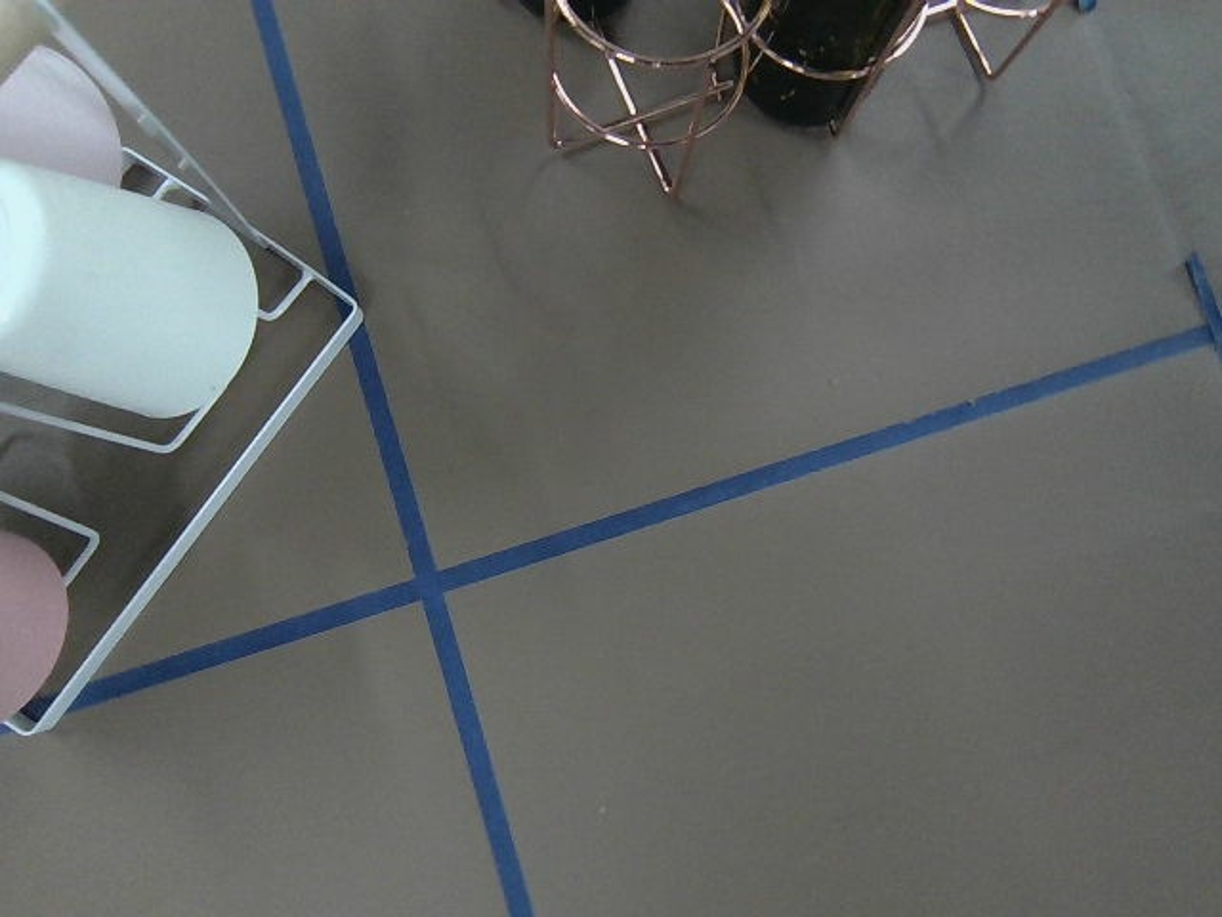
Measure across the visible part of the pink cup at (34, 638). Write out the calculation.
Physical span: about 5.6 cm
Endpoints: (34, 543), (34, 696)
Apparent span = 696 - 543 = 153 px
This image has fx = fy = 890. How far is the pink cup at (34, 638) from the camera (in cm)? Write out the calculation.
Distance = focal length * physical span / apparent span = 890 * 5.6 / 153 = 32.6 cm
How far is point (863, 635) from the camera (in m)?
0.406
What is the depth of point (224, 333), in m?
0.305
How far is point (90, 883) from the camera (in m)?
0.371
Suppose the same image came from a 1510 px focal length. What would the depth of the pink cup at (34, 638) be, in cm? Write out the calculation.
Distance = focal length * physical span / apparent span = 1510 * 5.6 / 153 = 55.3 cm
